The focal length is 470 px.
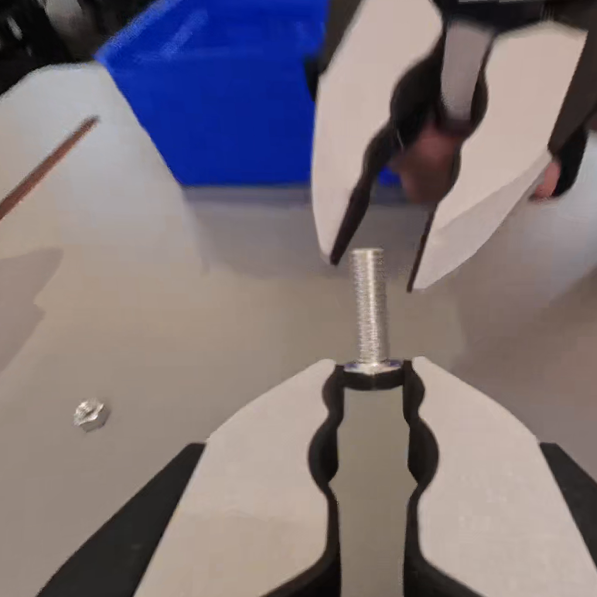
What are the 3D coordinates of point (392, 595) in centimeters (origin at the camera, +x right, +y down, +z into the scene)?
(3.8, 12.6, 17.5)

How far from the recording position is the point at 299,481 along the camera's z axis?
8.1 cm

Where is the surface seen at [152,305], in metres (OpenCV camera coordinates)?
(-0.099, 0.011, 0.358)

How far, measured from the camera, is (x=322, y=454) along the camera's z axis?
9.2 cm

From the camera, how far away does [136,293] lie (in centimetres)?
37.3

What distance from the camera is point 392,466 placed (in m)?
0.221

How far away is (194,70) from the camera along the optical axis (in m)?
0.385

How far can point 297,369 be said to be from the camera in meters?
0.283

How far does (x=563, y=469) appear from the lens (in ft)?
0.249

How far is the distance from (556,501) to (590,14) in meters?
0.152

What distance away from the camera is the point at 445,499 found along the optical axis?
72 mm

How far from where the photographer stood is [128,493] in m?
0.245

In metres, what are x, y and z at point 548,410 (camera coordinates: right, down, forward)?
(0.131, 0.059, 0.223)
